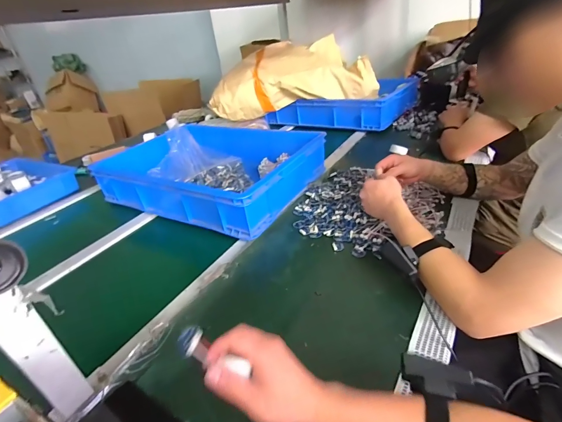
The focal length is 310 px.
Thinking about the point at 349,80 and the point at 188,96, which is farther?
the point at 188,96

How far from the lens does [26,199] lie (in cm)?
94.9

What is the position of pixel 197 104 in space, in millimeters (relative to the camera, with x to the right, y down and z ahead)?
(-614, -788, 2295)

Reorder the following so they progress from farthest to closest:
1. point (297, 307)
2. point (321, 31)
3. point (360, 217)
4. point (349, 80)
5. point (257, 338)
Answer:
point (321, 31) > point (349, 80) > point (360, 217) > point (297, 307) > point (257, 338)

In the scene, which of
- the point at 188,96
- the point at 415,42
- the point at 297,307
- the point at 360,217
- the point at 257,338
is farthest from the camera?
the point at 188,96

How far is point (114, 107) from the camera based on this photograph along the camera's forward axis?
92.77 inches

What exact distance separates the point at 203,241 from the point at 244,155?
0.321 metres

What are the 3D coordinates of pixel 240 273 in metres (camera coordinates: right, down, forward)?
(-0.079, 0.123, 0.608)

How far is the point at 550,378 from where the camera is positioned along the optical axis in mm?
506

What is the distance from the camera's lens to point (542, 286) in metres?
0.392

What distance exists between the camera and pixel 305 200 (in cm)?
82.0

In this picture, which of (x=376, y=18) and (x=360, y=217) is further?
(x=376, y=18)

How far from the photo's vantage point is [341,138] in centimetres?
136.8

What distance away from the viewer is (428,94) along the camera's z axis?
52.73 inches

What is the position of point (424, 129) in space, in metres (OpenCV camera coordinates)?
(0.565, -0.322, 1.220)

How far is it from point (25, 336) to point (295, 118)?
3.989 feet

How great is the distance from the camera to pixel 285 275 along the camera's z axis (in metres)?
0.599

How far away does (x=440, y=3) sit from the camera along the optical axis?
1416 mm

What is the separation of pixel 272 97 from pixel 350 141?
38.4 cm

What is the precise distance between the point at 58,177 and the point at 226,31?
1678mm

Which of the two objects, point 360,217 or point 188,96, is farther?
point 188,96

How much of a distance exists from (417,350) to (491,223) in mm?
755

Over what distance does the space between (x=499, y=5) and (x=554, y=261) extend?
1.172 ft
